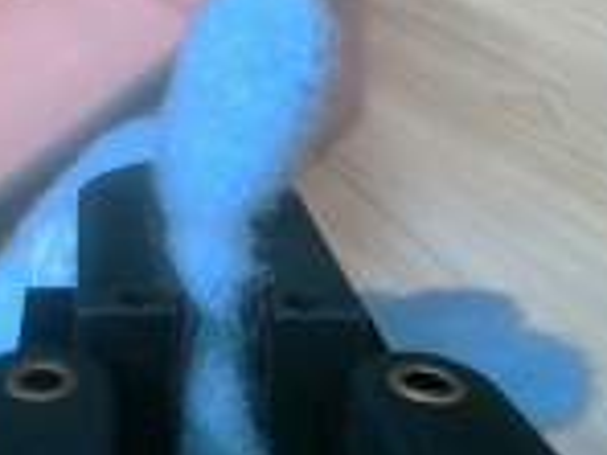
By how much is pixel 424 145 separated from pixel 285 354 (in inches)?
9.45

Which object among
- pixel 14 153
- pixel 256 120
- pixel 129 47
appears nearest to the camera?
pixel 256 120

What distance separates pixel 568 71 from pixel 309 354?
0.268 metres

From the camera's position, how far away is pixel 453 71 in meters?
0.330

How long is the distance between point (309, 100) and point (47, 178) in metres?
0.131

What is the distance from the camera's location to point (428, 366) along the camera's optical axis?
79 mm

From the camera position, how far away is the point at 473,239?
0.289 meters

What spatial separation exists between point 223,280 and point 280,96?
1.9 centimetres

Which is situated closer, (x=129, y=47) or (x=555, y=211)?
(x=555, y=211)

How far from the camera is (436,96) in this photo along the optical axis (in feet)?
1.062

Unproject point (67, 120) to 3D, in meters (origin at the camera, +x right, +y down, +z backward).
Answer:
(-0.090, -0.041, -0.331)

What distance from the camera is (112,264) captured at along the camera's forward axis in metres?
0.082

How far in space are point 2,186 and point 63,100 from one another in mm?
143

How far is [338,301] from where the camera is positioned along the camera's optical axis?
81 mm

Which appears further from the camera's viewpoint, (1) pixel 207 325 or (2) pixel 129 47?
(2) pixel 129 47

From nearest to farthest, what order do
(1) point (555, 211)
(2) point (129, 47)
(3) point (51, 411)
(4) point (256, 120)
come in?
1. (3) point (51, 411)
2. (4) point (256, 120)
3. (1) point (555, 211)
4. (2) point (129, 47)

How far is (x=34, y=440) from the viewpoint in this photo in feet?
0.203

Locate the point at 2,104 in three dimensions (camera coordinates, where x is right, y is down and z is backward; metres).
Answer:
(-0.119, -0.049, -0.340)

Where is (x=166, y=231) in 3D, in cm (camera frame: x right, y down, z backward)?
(-1.4, 0.0, -9.0)

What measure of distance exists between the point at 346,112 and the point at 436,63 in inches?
1.72

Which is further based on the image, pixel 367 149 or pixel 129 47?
pixel 129 47

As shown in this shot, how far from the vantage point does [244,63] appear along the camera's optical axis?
3.48 inches

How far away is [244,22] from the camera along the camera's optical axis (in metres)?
0.089
